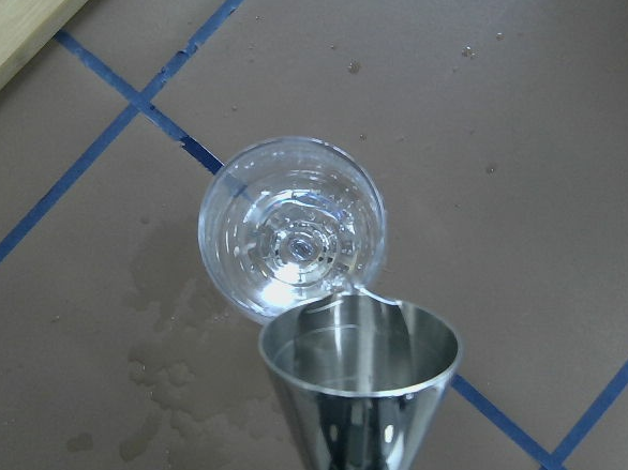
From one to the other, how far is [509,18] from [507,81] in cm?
4.9

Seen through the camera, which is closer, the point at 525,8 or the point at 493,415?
the point at 493,415

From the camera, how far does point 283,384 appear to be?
163 millimetres

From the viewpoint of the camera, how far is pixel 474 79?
1.219 feet

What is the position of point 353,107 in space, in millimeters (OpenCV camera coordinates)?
(29, -94, 370)

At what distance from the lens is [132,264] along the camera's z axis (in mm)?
360

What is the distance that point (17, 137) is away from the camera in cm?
36.8

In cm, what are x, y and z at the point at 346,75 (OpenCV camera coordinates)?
(2.4, -11.9, 37.2)

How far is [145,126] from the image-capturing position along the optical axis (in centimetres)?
36.9

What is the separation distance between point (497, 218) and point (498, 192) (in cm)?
2.0

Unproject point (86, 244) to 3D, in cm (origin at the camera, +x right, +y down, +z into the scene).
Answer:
(-16.5, 0.7, 36.1)

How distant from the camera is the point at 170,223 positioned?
363 mm

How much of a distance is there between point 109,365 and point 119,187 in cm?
12.8

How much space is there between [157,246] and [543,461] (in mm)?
313

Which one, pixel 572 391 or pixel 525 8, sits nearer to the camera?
pixel 572 391

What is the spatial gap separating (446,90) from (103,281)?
0.941 ft

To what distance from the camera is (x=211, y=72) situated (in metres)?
0.372

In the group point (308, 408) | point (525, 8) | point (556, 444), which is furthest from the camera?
point (525, 8)

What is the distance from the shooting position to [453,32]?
37.5 cm

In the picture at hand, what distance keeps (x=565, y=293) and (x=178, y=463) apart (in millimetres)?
300

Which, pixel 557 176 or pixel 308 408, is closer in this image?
pixel 308 408

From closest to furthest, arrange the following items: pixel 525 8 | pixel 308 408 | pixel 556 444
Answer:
pixel 308 408 → pixel 556 444 → pixel 525 8

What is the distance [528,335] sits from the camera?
0.354 meters
